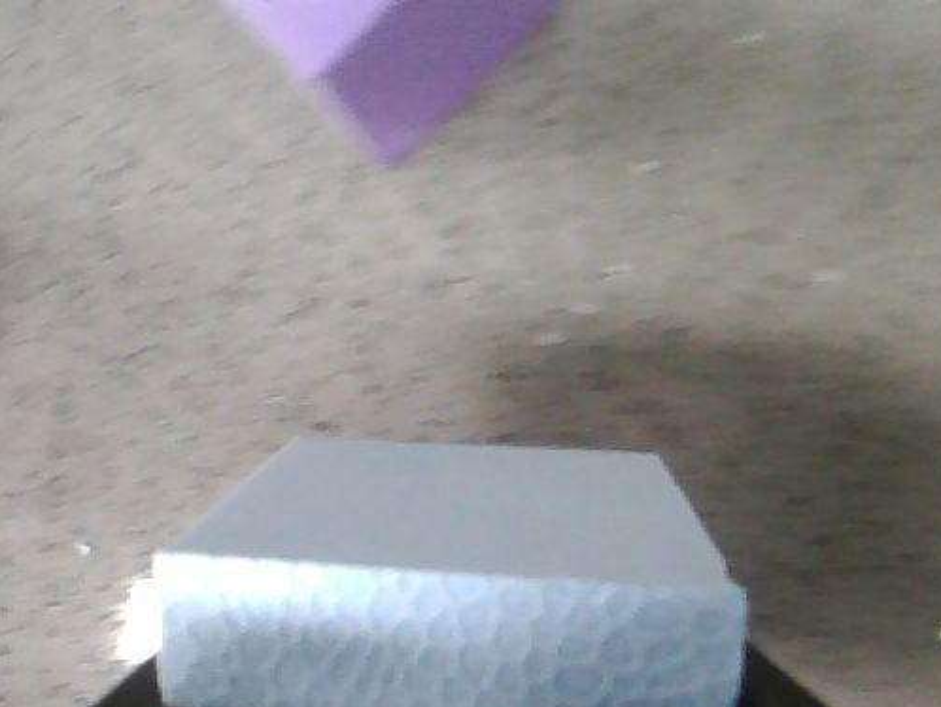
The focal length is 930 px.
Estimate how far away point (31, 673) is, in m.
0.234
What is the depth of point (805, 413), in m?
0.211
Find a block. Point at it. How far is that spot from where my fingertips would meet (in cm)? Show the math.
Where the fingertips would meet: at (468, 687), depth ≈ 11.7 cm
Block: at (452, 662), depth ≈ 9.8 cm
Ahead = object depth − fingertip depth = 9.8 − 11.7 = -1.9 cm
Right of the fingertips ≈ -0.2 cm
Down from the fingertips ≈ -0.8 cm
Straight-line distance = √(ahead² + right² + down²) = √((-1.9)² + (-0.2)² + (-0.8)²) = 2.1 cm
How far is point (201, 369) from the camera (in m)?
0.229
